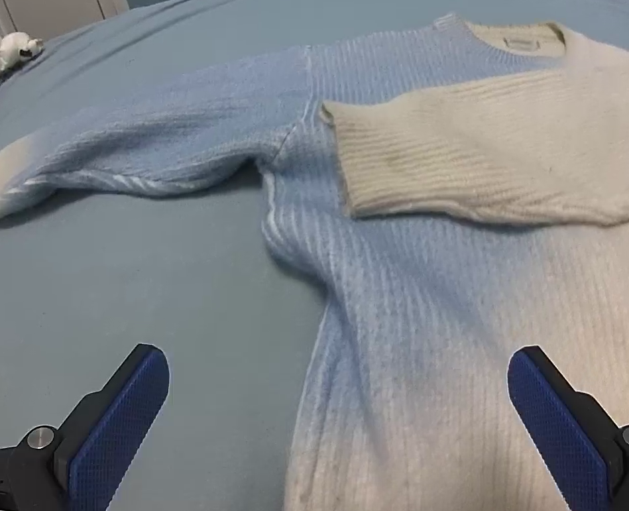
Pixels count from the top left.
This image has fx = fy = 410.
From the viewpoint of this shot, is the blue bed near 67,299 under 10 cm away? nope
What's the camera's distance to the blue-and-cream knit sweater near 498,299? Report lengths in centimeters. 24.3
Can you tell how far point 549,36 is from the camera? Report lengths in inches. 17.4
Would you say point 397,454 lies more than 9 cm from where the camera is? yep
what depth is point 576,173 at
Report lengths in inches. 10.6
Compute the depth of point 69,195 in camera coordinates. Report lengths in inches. 14.6
